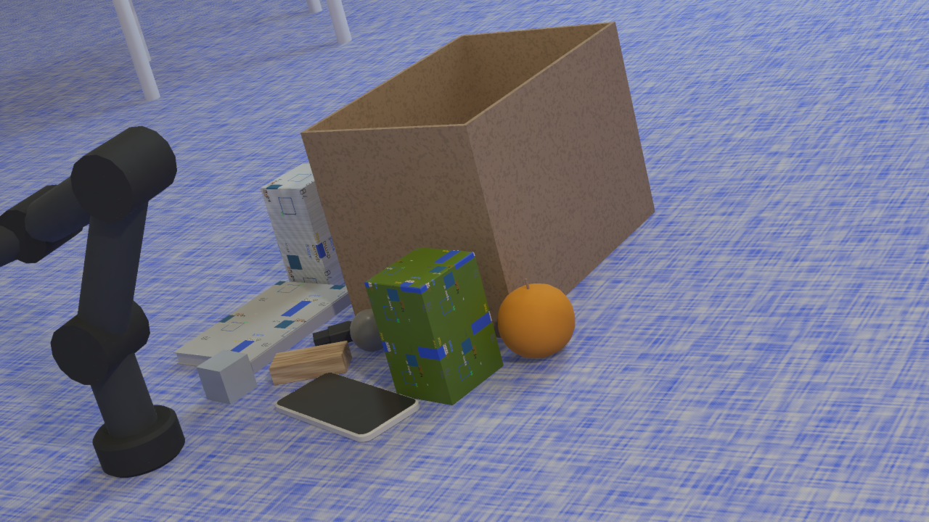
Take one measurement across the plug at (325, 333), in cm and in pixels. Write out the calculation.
Actual span ≈ 4.0 cm
Edge pixels: (312, 335), (349, 331)
Apparent span = √((349 - 312)² + (335 - 331)²) = 37 px
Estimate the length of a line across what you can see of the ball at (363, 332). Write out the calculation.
Actual span ≈ 3.9 cm
Edge pixels: (358, 313), (369, 351)
Apparent span = √((369 - 358)² + (351 - 313)²) = 40 px
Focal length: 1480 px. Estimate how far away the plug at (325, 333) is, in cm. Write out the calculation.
Depth = focal length · actual span / apparent span = 1480 · 4.0 / 37 = 160.0 cm
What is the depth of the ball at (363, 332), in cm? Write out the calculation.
Depth = focal length · actual span / apparent span = 1480 · 3.9 / 40 = 144.3 cm
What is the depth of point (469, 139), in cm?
135.2
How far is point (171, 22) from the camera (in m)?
3.510
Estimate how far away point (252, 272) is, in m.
1.780
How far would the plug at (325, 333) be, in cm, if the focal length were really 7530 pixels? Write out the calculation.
Depth = focal length · actual span / apparent span = 7530 · 4.0 / 37 = 814.1 cm
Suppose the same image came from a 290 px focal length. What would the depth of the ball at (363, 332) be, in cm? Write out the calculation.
Depth = focal length · actual span / apparent span = 290 · 3.9 / 40 = 28.3 cm
